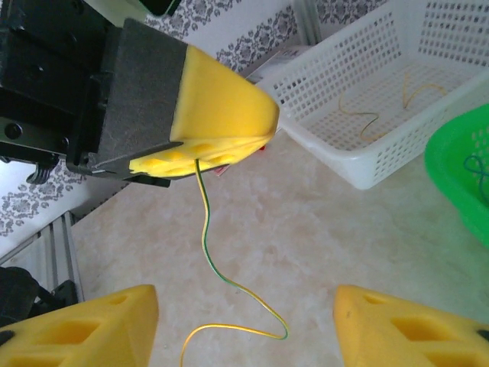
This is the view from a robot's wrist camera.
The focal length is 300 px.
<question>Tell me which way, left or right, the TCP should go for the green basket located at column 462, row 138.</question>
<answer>Right!</answer>
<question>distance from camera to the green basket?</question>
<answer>Close to 292 millimeters.</answer>
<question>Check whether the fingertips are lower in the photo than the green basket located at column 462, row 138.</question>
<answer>Yes.</answer>
